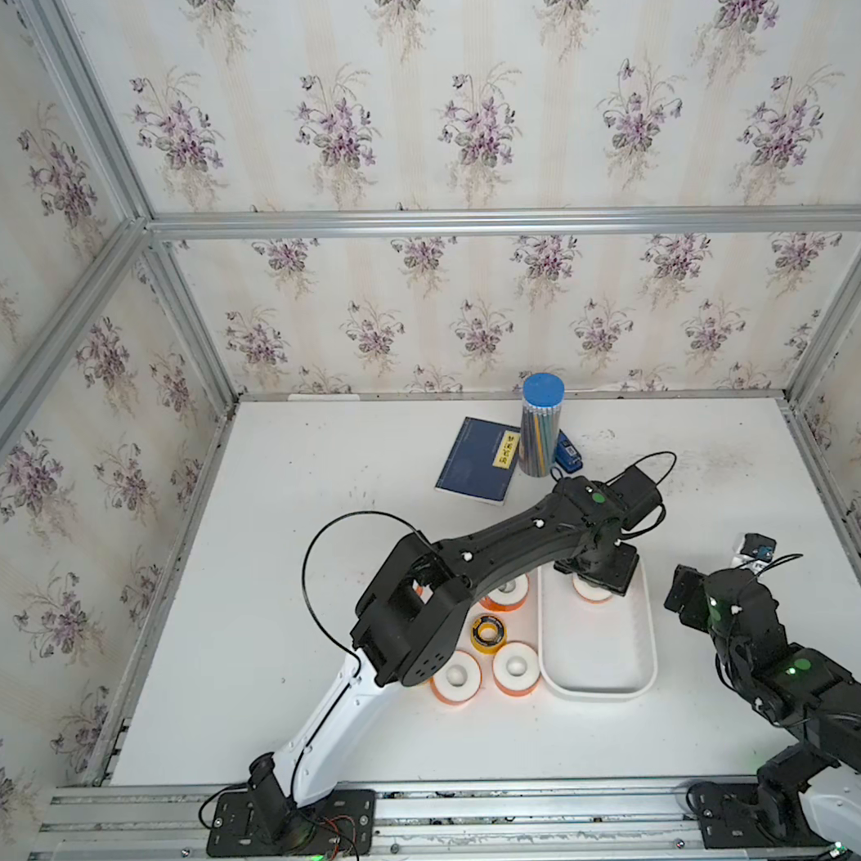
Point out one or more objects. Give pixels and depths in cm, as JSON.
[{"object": "aluminium mounting rail", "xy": [576, 825], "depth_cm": 75.5}, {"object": "yellow black tape roll", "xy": [488, 634], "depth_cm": 89.9}, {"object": "orange tape roll", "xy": [515, 663], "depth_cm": 87.5}]
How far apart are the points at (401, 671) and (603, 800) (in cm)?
40.2
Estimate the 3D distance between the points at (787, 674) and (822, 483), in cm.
64.2
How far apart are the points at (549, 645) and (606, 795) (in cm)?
20.8
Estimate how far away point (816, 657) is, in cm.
62.1
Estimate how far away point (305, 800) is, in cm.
62.6
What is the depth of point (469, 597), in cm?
54.3
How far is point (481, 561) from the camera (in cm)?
58.4
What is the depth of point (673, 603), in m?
0.798
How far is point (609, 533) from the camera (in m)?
0.693
